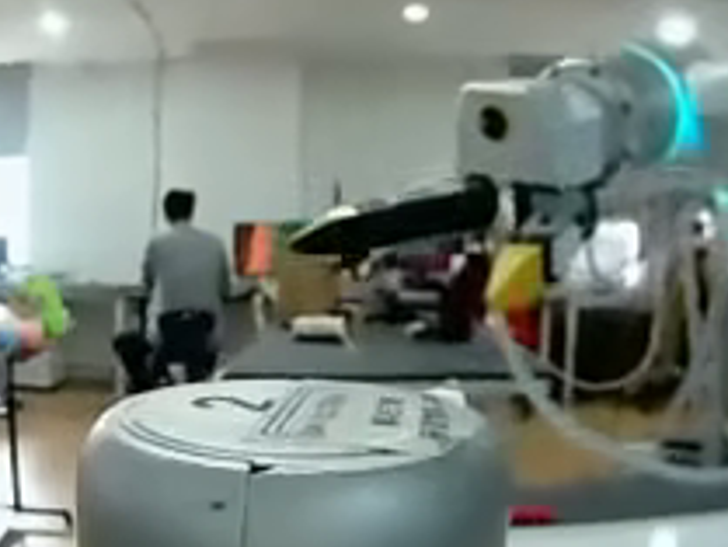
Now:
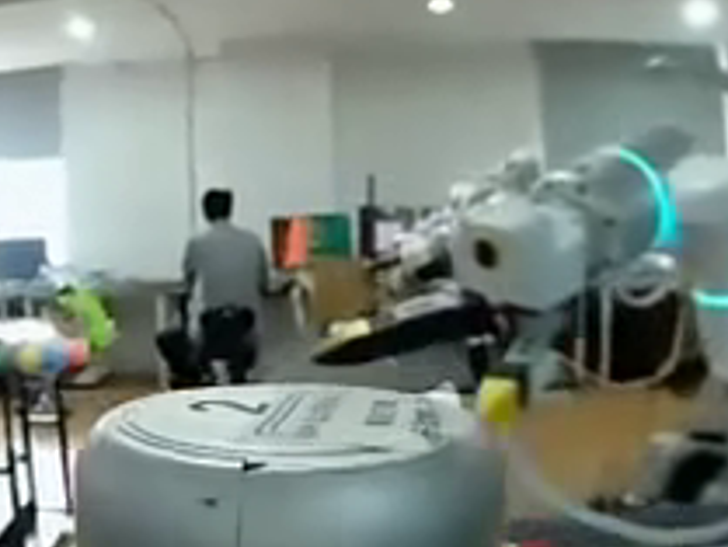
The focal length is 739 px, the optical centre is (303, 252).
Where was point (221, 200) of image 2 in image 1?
[183, 201]
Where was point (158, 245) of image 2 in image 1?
[119, 248]
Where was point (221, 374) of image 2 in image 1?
[178, 376]
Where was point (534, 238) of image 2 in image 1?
[550, 105]
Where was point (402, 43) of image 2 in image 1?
[375, 51]
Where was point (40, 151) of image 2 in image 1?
[5, 149]
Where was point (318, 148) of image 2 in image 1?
[285, 154]
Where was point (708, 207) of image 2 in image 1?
out of view
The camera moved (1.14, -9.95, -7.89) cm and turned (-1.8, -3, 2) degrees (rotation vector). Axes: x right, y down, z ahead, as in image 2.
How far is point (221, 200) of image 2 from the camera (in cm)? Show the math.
Match in image 1: (183, 201)
Lens distortion: small
With the camera's turn undone = (183, 201) rotated by (1.8, 3, -2) degrees = (220, 182)
Parallax in y = 182 - 200 = -18 px
Pixels from centre = 182 - 252 = -70 px
Depth = (focal length * move down - pixels from centre * move ahead) / parallax = (739 * (-9.95) - (-70) * (-7.89)) / (-18) = (-7353.05 - 552.3) / (-18) = -7905.35 / (-18) = 439.2 cm
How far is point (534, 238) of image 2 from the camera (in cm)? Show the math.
Match in image 1: (550, 105)
Lens distortion: too large to triangulate
Depth: about 49.7 cm
